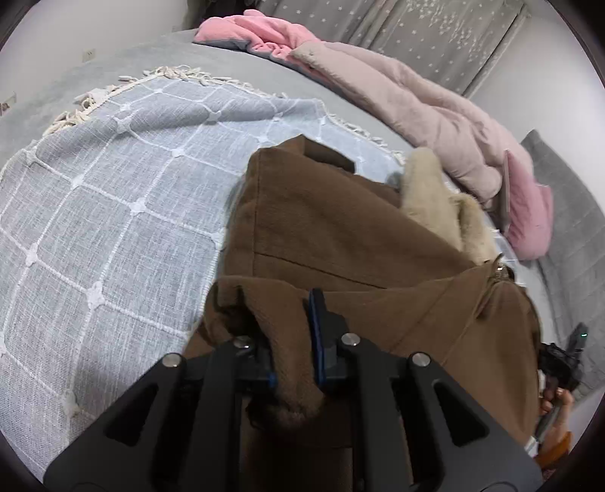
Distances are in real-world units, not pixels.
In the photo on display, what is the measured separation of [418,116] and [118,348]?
0.751 metres

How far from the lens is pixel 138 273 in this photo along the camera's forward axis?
0.370 feet

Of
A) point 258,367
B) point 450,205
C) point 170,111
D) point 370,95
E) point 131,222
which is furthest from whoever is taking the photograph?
point 370,95

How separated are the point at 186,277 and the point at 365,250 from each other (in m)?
0.119

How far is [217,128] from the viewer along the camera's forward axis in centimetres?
21.7

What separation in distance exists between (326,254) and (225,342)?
0.281 feet

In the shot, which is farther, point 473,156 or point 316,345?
point 473,156

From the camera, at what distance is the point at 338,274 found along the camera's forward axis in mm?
146

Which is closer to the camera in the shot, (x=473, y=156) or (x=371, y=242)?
(x=371, y=242)

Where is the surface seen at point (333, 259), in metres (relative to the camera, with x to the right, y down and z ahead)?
(0.024, 0.010, 0.147)

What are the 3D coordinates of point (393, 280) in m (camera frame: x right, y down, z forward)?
(0.072, 0.027, 0.160)

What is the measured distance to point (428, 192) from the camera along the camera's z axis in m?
0.242

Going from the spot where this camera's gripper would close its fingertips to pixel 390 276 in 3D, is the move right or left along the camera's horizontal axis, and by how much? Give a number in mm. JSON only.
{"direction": "right", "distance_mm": 70}

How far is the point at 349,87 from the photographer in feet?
1.660

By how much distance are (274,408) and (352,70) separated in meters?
0.726

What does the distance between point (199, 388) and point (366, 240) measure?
0.138 meters

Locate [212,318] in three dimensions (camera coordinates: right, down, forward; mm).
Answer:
(-39, 35, 100)

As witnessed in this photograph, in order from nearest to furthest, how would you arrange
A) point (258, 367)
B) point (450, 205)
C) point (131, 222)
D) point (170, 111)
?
1. point (258, 367)
2. point (131, 222)
3. point (170, 111)
4. point (450, 205)

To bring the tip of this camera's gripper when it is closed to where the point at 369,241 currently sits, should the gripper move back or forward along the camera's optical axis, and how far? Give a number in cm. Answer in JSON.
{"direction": "forward", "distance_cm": 3.1}

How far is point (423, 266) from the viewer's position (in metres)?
0.174

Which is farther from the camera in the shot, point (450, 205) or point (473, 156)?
point (473, 156)

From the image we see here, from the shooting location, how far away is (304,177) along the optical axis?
15.4 cm

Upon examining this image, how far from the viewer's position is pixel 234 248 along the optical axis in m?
0.129

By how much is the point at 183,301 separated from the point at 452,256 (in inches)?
9.01

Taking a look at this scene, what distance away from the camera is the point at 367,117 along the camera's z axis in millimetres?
510

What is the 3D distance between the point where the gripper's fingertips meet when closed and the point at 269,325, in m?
0.047

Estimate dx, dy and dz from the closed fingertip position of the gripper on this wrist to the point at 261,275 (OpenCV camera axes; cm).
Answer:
(-1.8, -1.7, -0.6)
